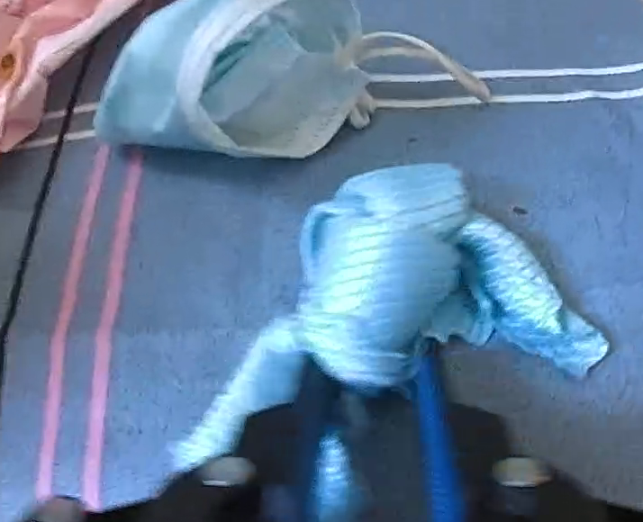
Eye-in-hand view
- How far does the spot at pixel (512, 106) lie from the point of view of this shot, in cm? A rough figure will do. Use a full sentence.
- The spot at pixel (512, 106) is at a depth of 18 cm.
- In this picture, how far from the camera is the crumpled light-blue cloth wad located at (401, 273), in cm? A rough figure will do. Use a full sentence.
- The distance between the lens and the crumpled light-blue cloth wad located at (401, 273) is 12 cm.
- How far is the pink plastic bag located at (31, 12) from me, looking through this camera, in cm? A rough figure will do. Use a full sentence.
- The pink plastic bag located at (31, 12) appears at a camera distance of 18 cm.
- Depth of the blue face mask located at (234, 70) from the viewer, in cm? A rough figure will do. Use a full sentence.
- The camera's distance to the blue face mask located at (234, 70) comes out to 14 cm.
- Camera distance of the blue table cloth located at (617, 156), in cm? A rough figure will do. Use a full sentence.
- The scene depth at the blue table cloth located at (617, 156) is 17 cm.
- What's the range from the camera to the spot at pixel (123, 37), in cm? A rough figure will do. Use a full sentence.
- The spot at pixel (123, 37) lies at roughly 21 cm from the camera.
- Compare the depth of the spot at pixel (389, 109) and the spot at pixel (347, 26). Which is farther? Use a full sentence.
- Measured from the camera, the farther of the spot at pixel (389, 109) and the spot at pixel (347, 26) is the spot at pixel (389, 109).
